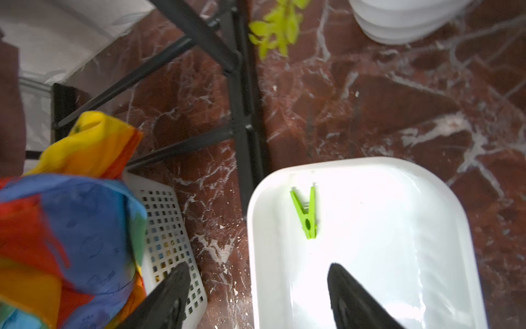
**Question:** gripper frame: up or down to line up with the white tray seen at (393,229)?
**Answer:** down

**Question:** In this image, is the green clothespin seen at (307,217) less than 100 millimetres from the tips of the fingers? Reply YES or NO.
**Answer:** NO

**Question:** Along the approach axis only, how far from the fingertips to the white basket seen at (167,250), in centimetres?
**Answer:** about 10.9 centimetres

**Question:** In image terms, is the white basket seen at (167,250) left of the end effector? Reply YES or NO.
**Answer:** YES

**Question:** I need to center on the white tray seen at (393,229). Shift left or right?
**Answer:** right

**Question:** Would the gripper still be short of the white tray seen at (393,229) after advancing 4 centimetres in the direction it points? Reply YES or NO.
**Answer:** YES

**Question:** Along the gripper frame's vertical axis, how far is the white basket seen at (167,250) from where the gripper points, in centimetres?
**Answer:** down 11.7 centimetres

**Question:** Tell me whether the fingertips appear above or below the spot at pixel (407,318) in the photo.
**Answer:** above

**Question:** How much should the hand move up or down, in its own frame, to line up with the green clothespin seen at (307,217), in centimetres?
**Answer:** down 5.8 centimetres

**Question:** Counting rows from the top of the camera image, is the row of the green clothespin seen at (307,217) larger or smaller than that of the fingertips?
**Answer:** smaller

